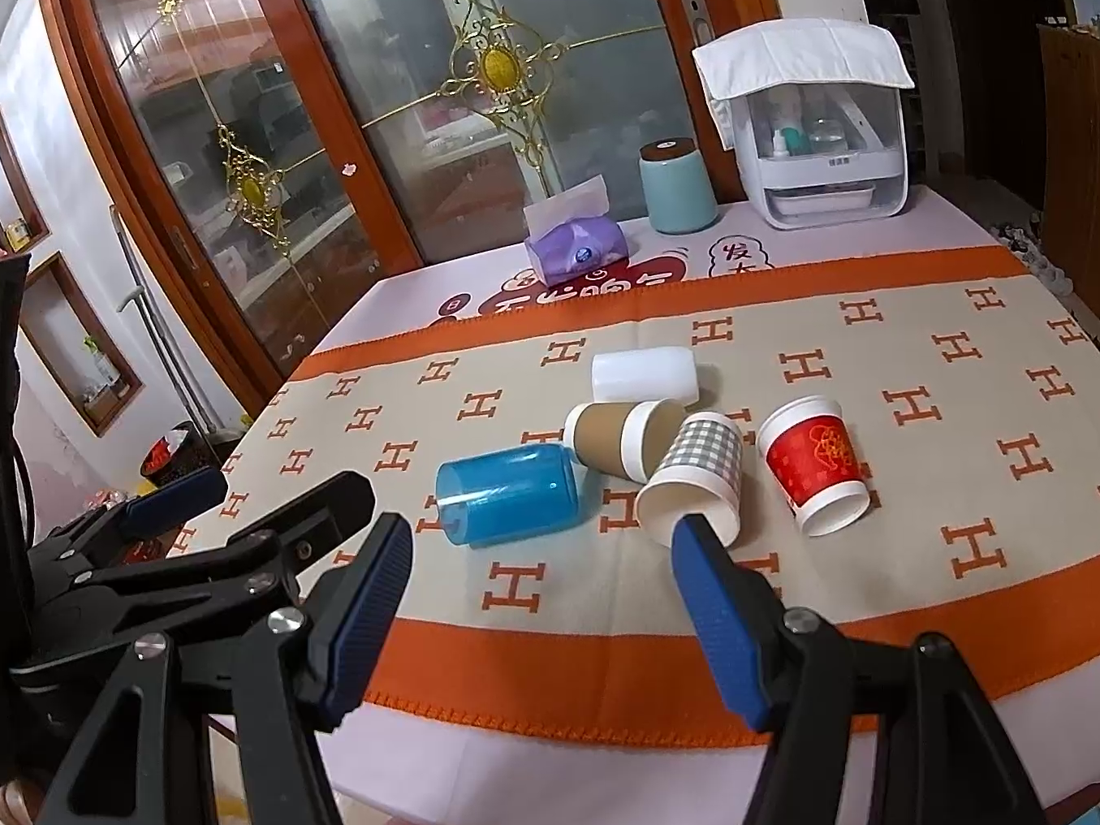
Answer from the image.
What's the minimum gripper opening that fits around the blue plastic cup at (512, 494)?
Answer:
roughly 2.7 in
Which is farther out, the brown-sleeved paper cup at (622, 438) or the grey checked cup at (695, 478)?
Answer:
the brown-sleeved paper cup
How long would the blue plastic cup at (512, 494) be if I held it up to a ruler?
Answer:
roughly 4.3 in
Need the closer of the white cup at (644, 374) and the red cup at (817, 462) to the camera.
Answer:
the red cup
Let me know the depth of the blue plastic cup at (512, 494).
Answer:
roughly 14.5 in
